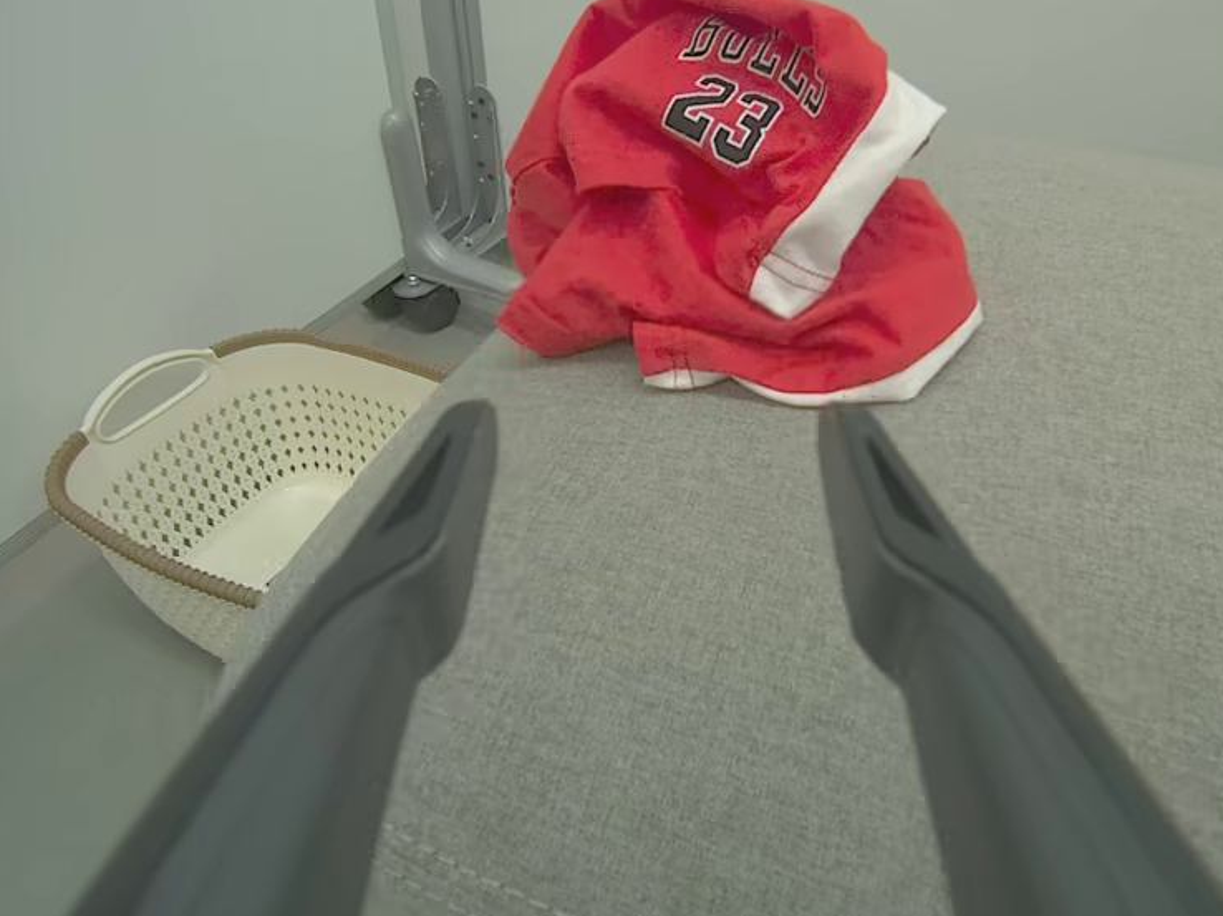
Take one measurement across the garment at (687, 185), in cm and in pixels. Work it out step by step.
True size ~ 16.9 cm
Edges: (510, 165), (946, 216)
Size in the image = sqrt((946 - 510)**2 + (216 - 165)**2) = 439 px
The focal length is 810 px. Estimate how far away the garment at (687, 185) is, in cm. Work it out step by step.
Distance = focal length * true size / size in the image = 810 * 16.9 / 439 = 31.2 cm
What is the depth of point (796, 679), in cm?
20.1
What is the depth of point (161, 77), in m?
0.612
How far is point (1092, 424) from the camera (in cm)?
25.7
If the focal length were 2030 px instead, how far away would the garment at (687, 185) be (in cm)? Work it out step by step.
Distance = focal length * true size / size in the image = 2030 * 16.9 / 439 = 78.1 cm
